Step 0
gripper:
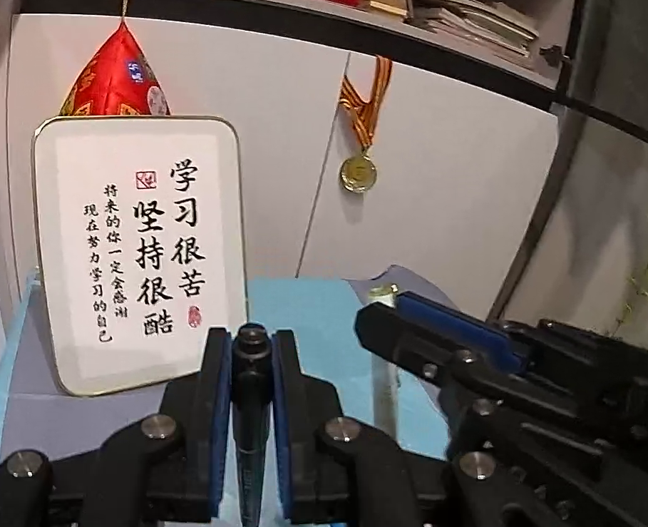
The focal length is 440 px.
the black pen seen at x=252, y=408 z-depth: 0.111 m
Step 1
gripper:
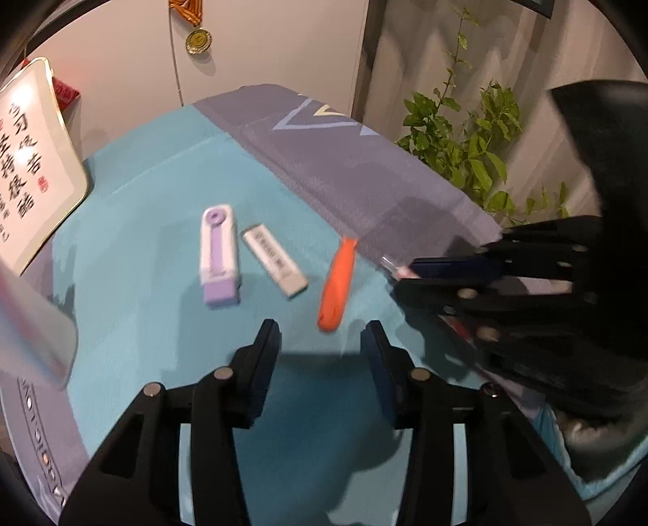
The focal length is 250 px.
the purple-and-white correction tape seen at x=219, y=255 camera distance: 0.145 m
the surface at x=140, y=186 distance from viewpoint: 0.197 m
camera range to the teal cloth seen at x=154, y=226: 0.170 m
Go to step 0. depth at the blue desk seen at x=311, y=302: 0.560 m
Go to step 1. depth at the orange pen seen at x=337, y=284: 0.145 m
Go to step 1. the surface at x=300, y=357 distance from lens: 0.129 m
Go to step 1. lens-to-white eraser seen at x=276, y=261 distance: 0.152 m
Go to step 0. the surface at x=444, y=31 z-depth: 0.780 m
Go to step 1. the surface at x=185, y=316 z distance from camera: 0.135 m
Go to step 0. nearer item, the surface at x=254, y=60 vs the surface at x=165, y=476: the surface at x=165, y=476
